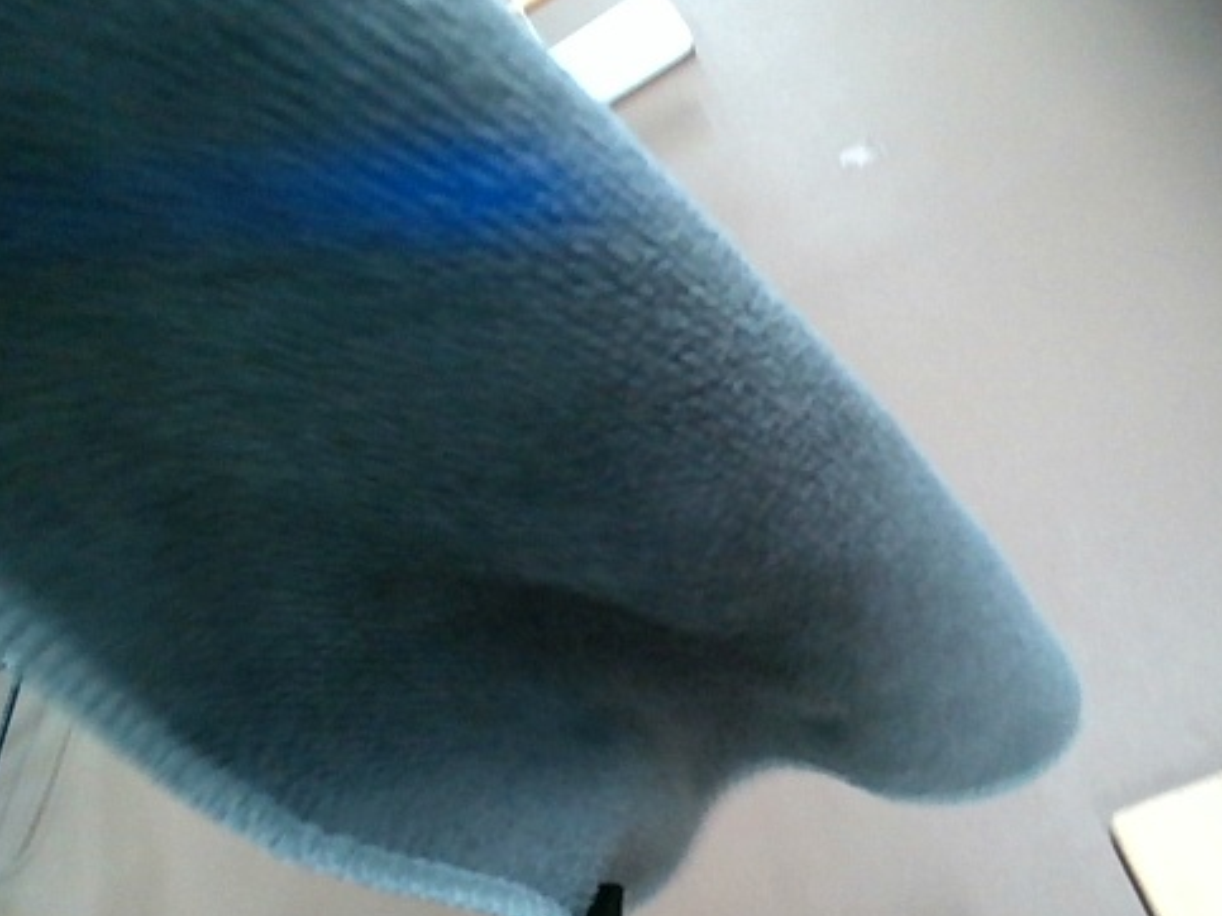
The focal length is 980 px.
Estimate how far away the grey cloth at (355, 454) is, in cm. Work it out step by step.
Real span ≈ 9.0 cm
Opposite edges: (92, 718), (649, 161)
Span in the image = √((649 - 92)² + (718 - 161)²) = 788 px
Depth = focal length · real span / span in the image = 980 · 9.0 / 788 = 11.2 cm
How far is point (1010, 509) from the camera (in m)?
0.564
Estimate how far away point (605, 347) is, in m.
0.119
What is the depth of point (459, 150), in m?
0.102
